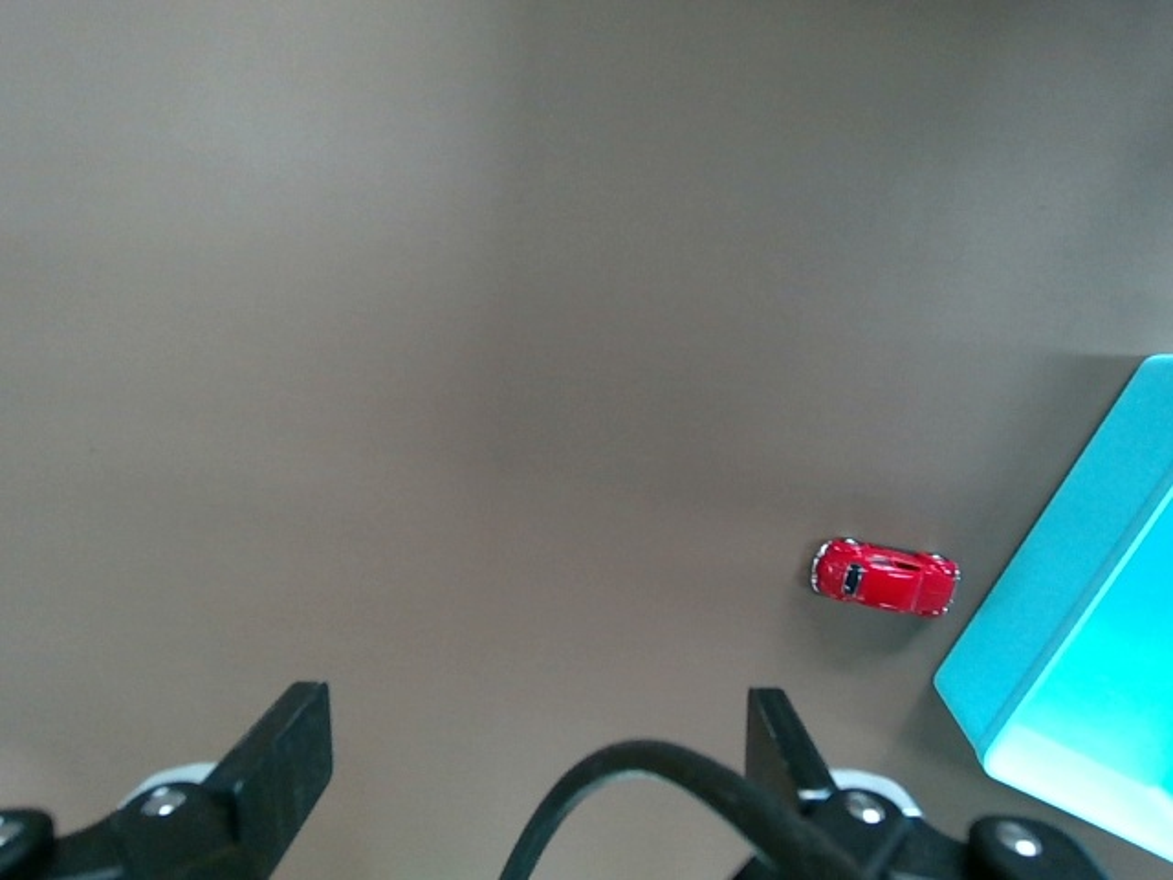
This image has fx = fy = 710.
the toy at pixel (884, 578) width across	3.9 cm
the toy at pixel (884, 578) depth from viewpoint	45.7 cm
